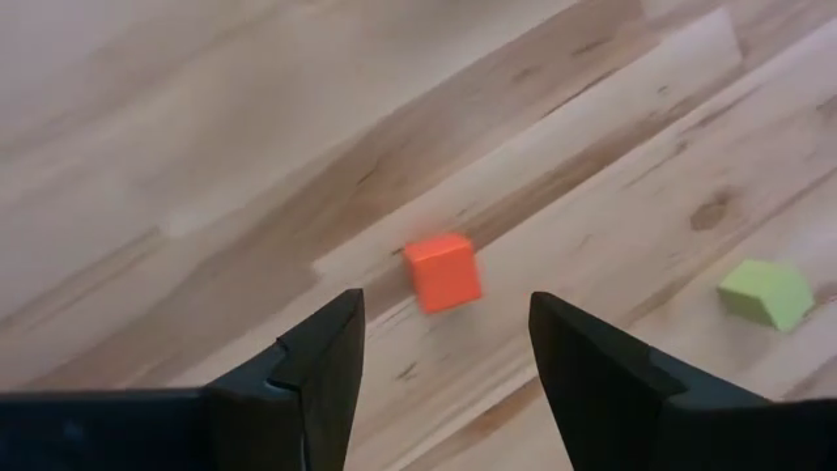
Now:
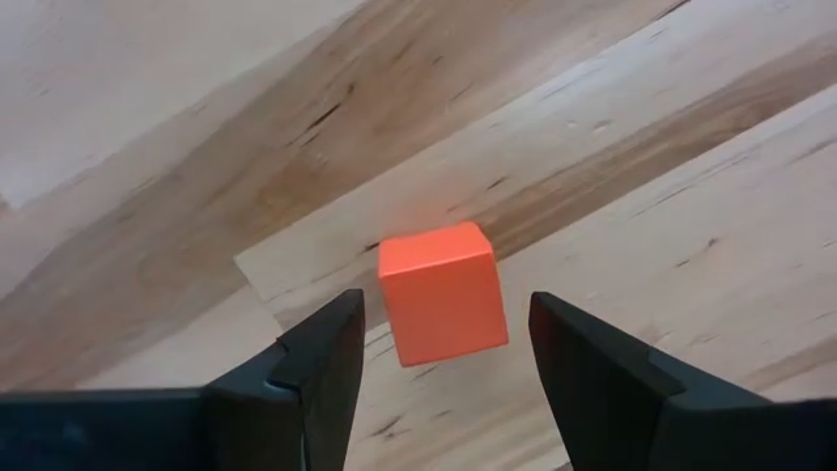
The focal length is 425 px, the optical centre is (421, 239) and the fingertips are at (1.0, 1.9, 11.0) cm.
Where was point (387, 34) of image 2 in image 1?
[402, 129]
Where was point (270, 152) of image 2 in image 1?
[333, 200]
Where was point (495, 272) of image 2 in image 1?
[473, 259]
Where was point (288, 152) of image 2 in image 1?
[343, 199]
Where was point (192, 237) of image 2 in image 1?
[287, 253]
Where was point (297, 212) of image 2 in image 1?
[351, 233]
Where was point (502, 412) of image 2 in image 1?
[483, 352]
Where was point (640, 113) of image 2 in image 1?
[542, 165]
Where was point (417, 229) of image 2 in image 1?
[423, 239]
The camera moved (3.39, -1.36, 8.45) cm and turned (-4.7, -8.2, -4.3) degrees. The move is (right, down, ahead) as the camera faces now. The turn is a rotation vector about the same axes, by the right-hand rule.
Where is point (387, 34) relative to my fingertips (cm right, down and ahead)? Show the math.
Match in image 1: (402, 129)
Lens distortion: small
Without the rotation = (402, 129) rotated by (4.7, 8.2, 4.3) degrees = (473, 91)
Disparity in x = 473 - 387 = 86 px
Pixels from centre = 473 - 421 = 52 px
Depth = (focal length * move right - pixels from centre * move ahead) / disparity = (425 * 3.39 - 52 * 8.45) / 86 = (1440.75 - 439.4) / 86 = 1001.35 / 86 = 11.6 cm
Right of the camera = (x - centre x) * depth / focal length = (387 - 421) * 11.6 / 425 = -0.9 cm
Down from the camera = (y - centre y) * depth / focal length = (34 - 239) * 11.6 / 425 = -5.6 cm
From the fingertips = (right, down, depth) - fingertips = (-0.9, -5.6, 11.6) - (1.0, 1.9, 11.0) = (-1.9, -7.5, 0.6) cm
Between the fingers? no
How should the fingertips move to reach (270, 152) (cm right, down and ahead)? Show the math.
Match in image 1: (333, 200)
Lens distortion: small
Without the rotation = (333, 200) rotated by (4.7, 8.2, 4.3) degrees = (399, 161)
Disparity in x = 399 - 270 = 129 px
Pixels from centre = 399 - 421 = -22 px
Depth = (focal length * move right - pixels from centre * move ahead) / disparity = (425 * 3.39 - (-22) * 8.45) / 129 = (1440.75 - (-185.9)) / 129 = 1626.65 / 129 = 12.6 cm
Right of the camera = (x - centre x) * depth / focal length = (270 - 421) * 12.6 / 425 = -4.5 cm
Down from the camera = (y - centre y) * depth / focal length = (152 - 239) * 12.6 / 425 = -2.6 cm
From the fingertips = (right, down, depth) - fingertips = (-4.5, -2.6, 12.6) - (1.0, 1.9, 11.0) = (-5.5, -4.5, 1.6) cm
Between the fingers? no
